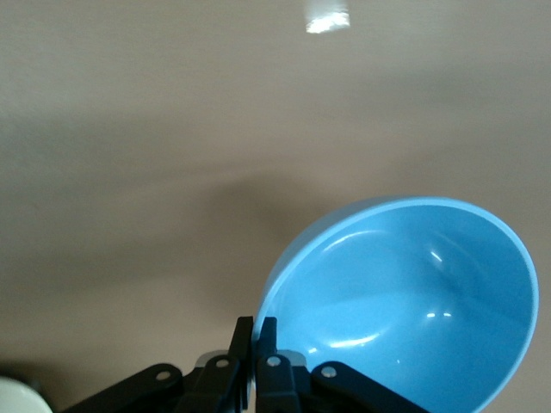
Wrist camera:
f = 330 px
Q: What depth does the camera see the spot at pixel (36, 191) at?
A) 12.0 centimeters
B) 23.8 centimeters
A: B
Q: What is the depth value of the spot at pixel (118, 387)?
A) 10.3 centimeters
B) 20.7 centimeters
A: A
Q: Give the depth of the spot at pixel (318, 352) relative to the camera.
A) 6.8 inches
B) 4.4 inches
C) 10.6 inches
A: A
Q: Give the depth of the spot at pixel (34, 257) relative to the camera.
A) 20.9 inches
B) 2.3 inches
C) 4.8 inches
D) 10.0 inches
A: D
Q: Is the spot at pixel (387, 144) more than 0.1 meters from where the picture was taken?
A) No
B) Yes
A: B
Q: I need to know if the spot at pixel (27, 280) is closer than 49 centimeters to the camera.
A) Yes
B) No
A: A
